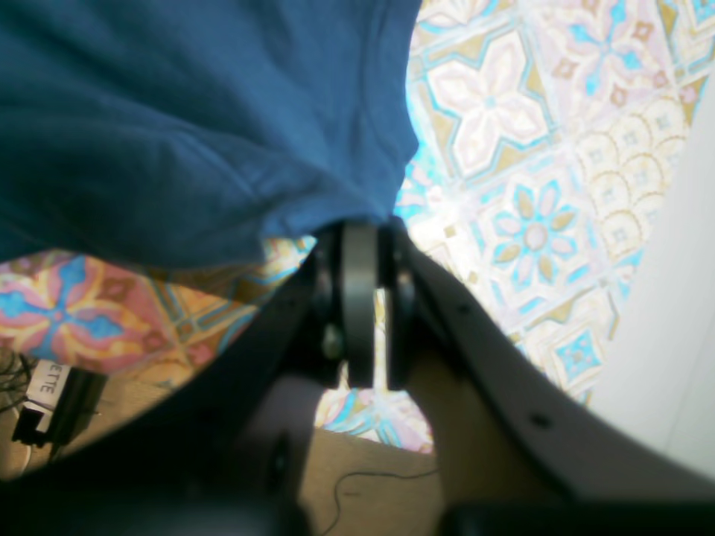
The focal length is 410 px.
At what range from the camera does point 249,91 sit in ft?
0.597

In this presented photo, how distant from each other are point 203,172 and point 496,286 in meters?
0.183

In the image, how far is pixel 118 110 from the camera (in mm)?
177

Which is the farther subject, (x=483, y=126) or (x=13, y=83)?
(x=483, y=126)

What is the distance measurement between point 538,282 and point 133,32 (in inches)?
10.08

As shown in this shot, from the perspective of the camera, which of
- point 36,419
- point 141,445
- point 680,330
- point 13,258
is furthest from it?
point 36,419

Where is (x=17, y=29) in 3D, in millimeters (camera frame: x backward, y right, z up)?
(-174, -143, 100)

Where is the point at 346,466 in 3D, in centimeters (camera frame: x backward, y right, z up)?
(-105.1, -2.7, -51.2)

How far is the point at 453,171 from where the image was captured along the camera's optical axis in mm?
247

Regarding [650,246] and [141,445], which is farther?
[650,246]

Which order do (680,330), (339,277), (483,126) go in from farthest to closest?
(680,330) → (483,126) → (339,277)

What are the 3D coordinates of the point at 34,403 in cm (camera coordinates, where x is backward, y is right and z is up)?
(-84.2, -65.4, -27.4)

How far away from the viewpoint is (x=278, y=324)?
0.079 metres

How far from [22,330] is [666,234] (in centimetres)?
40.0

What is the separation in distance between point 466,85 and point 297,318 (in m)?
0.217

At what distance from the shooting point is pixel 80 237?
18.4 cm

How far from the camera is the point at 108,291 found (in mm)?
217

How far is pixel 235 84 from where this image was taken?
0.592 ft

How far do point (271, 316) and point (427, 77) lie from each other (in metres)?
0.207

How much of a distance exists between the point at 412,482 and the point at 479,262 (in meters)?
1.018

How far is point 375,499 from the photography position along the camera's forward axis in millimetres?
1074

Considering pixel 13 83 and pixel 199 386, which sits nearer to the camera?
pixel 199 386

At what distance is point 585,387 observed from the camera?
0.905 ft
